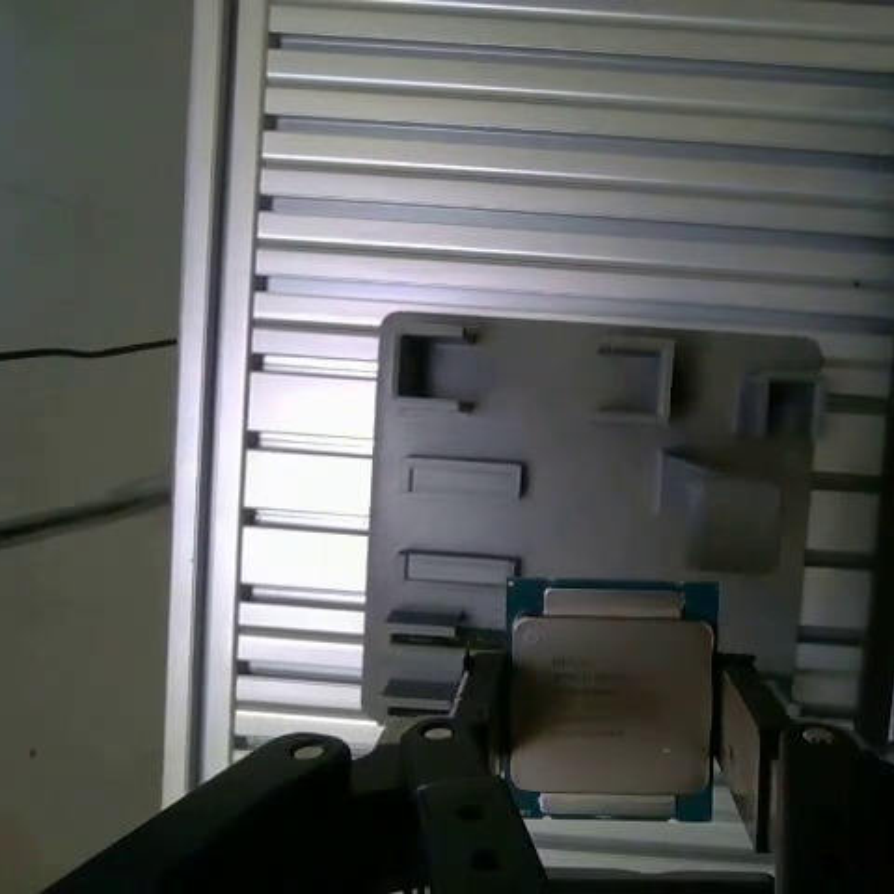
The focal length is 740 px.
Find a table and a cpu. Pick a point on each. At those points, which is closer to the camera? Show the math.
Table: pixel (570, 168), depth ≈ 36.3 cm
Cpu: pixel (609, 697), depth ≈ 15.6 cm
Compare the depths: 15.6 < 36.3
Answer: cpu
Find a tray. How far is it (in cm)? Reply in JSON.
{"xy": [570, 401], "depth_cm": 36.2}
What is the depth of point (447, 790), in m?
0.096
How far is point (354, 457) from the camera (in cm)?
37.4
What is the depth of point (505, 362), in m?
0.362
